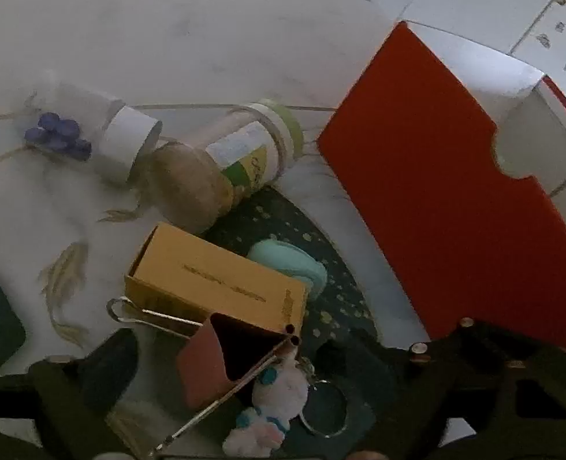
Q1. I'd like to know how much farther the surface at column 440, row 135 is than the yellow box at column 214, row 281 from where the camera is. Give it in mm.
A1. 53 mm

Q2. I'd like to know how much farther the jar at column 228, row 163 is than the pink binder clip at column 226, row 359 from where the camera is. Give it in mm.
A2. 44 mm

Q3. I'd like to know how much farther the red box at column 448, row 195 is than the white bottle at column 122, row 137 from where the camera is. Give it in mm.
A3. 37 mm

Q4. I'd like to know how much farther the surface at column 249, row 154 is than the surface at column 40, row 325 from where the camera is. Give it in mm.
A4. 48 mm

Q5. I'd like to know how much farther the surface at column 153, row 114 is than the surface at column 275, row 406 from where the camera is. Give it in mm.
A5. 84 mm

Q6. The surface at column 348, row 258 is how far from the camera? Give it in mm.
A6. 247 mm

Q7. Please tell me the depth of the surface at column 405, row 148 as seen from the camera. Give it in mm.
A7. 236 mm

